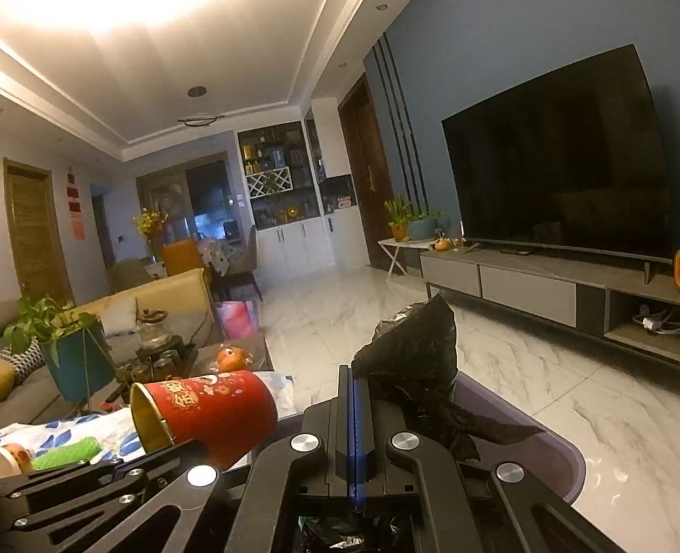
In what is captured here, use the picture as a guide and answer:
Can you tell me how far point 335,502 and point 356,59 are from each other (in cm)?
383.6

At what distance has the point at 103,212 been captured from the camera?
4068 mm

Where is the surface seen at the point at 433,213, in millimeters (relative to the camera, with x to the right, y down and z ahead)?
(764, -527, 2654)

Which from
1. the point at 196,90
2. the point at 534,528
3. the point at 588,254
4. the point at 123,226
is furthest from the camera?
the point at 123,226

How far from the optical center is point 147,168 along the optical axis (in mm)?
4251

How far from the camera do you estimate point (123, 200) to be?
13.780ft

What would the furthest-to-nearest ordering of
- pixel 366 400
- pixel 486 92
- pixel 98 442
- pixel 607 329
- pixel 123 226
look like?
pixel 123 226, pixel 486 92, pixel 607 329, pixel 98 442, pixel 366 400

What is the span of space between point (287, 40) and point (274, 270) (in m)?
3.151

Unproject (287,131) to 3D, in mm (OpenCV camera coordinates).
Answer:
(-810, -2196, 4705)

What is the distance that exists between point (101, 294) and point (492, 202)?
429.6cm

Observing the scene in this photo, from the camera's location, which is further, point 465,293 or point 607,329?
point 465,293

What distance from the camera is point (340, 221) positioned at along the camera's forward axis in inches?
181.24

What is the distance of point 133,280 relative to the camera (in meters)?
2.584

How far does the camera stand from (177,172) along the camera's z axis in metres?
4.457

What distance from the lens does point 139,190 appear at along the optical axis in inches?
170.02

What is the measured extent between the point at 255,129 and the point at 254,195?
102.6 centimetres

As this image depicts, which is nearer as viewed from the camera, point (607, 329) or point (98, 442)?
point (98, 442)

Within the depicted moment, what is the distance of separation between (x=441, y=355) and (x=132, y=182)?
211.08 inches

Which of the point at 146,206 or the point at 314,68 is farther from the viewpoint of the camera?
the point at 146,206

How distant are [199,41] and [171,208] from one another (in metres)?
2.790

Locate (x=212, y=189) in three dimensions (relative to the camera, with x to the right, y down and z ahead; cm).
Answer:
(-190.1, -131.2, 463.9)

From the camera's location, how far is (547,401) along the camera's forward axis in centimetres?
97.8

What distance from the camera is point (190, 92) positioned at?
3193 mm
